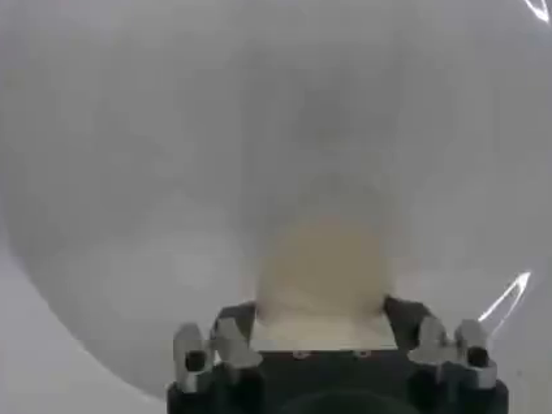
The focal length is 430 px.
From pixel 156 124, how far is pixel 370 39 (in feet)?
0.403

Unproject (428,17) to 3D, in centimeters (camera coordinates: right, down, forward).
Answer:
(8.6, -10.6, 23.3)

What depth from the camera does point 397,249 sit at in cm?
24.4

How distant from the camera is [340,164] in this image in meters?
0.234

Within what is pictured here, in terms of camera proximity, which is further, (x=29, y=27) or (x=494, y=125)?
(x=494, y=125)

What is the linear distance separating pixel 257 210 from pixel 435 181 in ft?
0.347

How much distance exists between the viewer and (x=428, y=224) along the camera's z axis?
24.6 centimetres

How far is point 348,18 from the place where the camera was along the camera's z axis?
22.6cm

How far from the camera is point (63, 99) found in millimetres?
207

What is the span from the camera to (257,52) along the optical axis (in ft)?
0.727

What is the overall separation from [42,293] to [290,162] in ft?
0.461

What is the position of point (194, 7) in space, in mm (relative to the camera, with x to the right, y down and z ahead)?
(-40, -100, 214)

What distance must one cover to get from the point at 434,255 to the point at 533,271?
0.072 meters

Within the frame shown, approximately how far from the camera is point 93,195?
0.214 meters

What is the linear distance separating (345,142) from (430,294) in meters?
0.104

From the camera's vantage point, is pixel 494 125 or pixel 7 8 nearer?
pixel 7 8

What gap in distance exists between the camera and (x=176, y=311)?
0.227 meters

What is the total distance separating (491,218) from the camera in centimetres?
25.2

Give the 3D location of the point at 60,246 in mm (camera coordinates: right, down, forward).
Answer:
(-105, 19, 213)

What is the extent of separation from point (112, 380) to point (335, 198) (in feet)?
0.496
